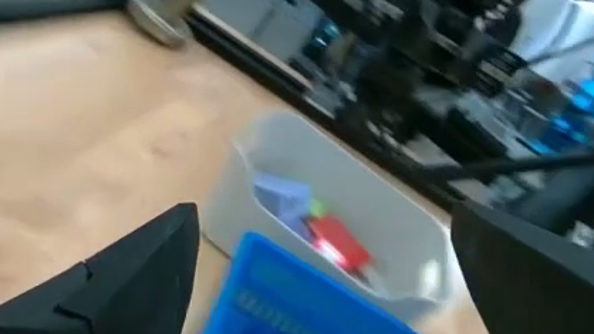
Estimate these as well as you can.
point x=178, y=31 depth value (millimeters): 609
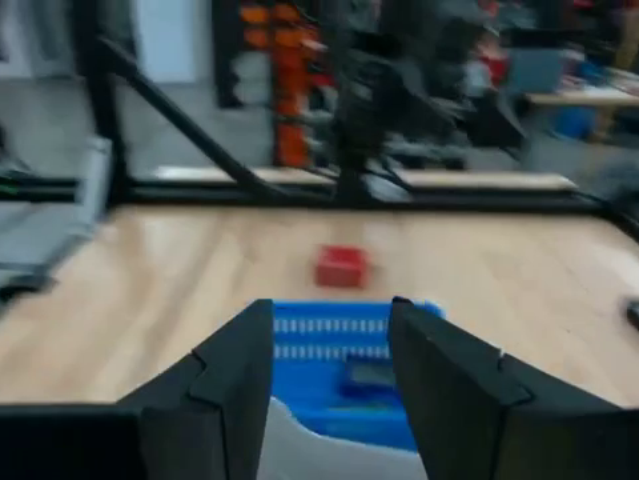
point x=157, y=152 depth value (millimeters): 3249
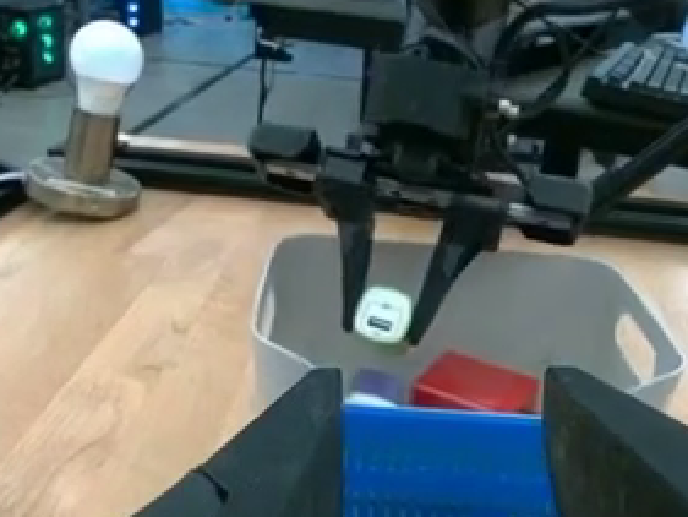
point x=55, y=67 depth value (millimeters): 4795
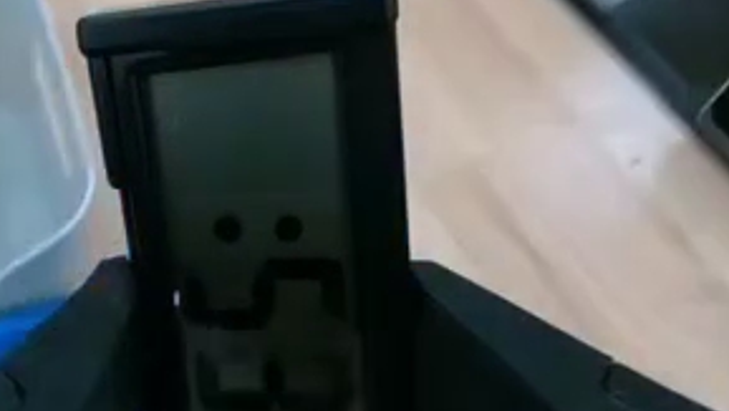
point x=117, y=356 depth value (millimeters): 78
